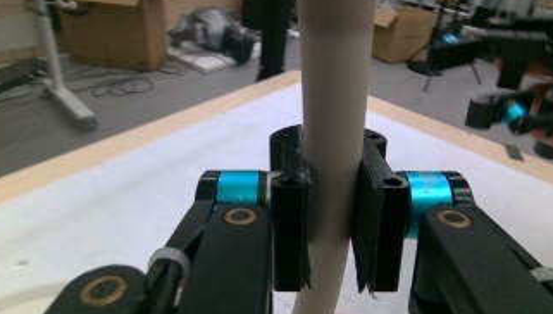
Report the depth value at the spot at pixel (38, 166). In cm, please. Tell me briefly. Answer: From the lens, the spot at pixel (38, 166) is about 47.1 cm away.
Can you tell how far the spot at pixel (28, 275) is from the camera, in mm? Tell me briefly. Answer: The z-distance from the camera to the spot at pixel (28, 275) is 323 mm.
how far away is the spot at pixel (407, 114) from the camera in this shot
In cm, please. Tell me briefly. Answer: From the viewpoint of this photo, the spot at pixel (407, 114) is 67.4 cm away.
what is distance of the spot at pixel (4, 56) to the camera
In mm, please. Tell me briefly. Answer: The z-distance from the camera to the spot at pixel (4, 56) is 2107 mm.
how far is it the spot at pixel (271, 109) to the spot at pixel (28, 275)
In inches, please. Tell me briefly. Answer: From the spot at pixel (271, 109) to the spot at pixel (28, 275) it is 15.7 in.
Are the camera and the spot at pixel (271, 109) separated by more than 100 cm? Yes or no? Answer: no
